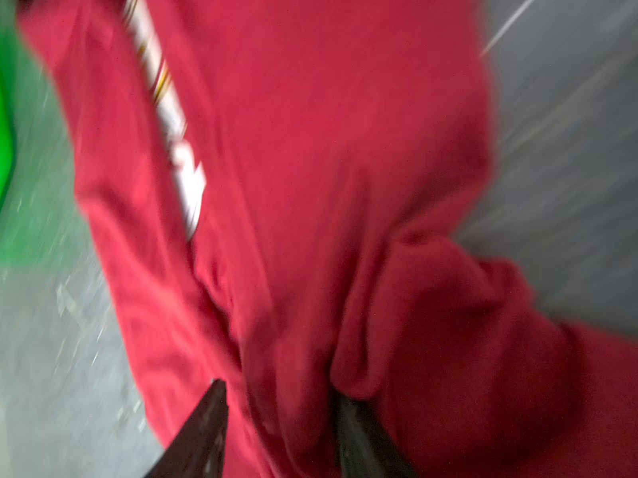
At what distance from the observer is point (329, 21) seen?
81 millimetres

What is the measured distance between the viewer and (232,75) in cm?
9.8

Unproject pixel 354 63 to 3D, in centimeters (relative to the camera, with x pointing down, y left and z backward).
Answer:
(-4.8, -1.0, -8.0)

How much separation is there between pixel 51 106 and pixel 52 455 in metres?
0.34

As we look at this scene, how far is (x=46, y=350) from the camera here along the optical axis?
236 mm

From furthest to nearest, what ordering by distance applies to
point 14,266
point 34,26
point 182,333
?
point 14,266
point 34,26
point 182,333

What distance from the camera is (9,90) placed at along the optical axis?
23.4 centimetres

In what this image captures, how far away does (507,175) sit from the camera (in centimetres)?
7.2

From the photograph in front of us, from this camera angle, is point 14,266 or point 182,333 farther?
point 14,266

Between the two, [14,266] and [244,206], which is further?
[14,266]

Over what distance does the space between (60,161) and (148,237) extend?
0.14 metres

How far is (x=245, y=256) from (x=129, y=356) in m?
0.12

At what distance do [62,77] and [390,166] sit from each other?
8.82 inches

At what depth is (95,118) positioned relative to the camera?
144 millimetres

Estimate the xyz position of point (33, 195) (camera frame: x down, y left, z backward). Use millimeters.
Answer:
(-40, 275, -223)

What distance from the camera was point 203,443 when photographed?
6.3 centimetres

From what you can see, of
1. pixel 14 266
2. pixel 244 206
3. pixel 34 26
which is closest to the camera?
pixel 244 206

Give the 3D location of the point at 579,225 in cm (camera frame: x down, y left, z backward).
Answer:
(-0.3, -5.6, -6.8)

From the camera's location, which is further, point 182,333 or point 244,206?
point 182,333

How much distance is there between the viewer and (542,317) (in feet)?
0.24

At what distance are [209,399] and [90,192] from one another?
15.0 cm

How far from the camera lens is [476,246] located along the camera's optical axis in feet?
0.25
